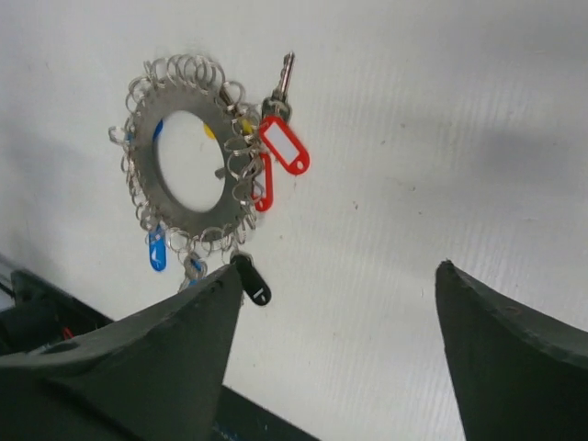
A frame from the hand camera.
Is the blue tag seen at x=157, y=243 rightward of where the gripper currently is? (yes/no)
no
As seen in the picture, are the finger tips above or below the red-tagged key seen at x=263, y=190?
In the picture, the finger tips are below the red-tagged key seen at x=263, y=190.
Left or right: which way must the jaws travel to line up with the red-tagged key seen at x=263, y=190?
Easy: left.
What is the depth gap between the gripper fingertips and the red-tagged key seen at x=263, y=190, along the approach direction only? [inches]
5.3 in from the fingertips.
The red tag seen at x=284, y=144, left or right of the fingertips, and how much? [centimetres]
About 3.9 cm to the left.
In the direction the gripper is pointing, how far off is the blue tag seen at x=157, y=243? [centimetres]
Approximately 14.9 cm.
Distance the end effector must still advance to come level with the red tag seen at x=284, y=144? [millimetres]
Around 146 mm to go.
